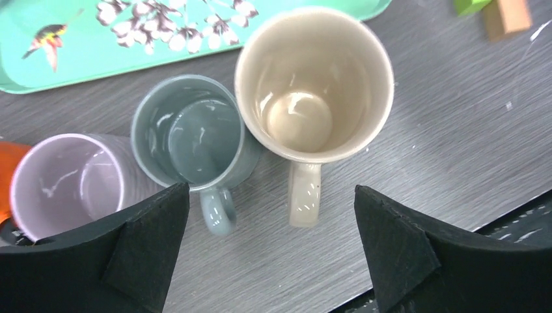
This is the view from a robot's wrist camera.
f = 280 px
- How far is the spot at pixel (397, 249) from where the picture was taken?
- 3.9 inches
- Quick one: depth of the spot at pixel (511, 192)?
- 11.5 inches
- What is the true 3D distance from the spot at pixel (190, 287) to the spot at pixel (401, 119)?
- 11.2 inches
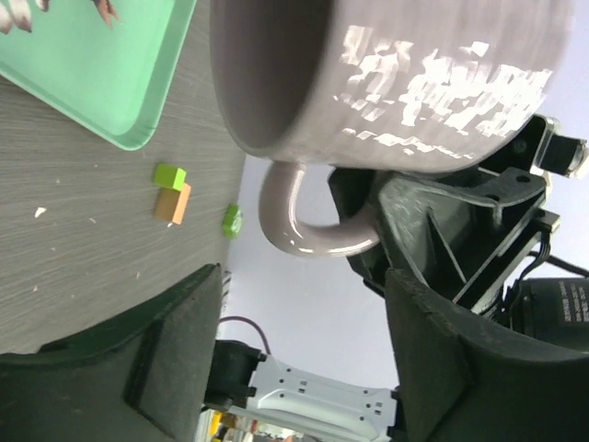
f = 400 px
- How far is the spot at pixel (359, 48) from where the picture was taken?
- 3.5 inches
- Quick one: depth of the spot at pixel (235, 50)?
- 5.8 inches
- What is the true 3D distance from the spot at pixel (515, 285) to the spot at pixel (113, 274)?
- 14.8 inches
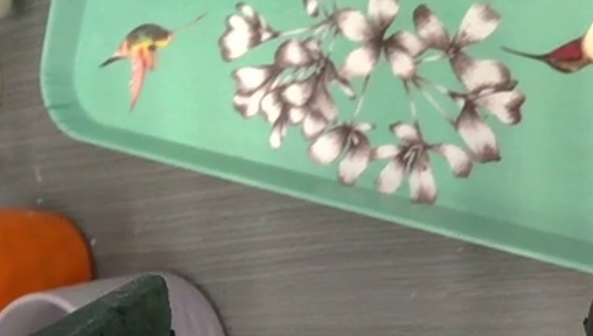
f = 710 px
- How far is the spot at pixel (33, 277) from where the picture was taken?
- 16.5 inches
- Quick one: depth of the spot at pixel (419, 46)?
- 13.7 inches
- What is the true 3D distance from the spot at pixel (345, 318) to the spot at pixel (33, 277)?
- 7.1 inches
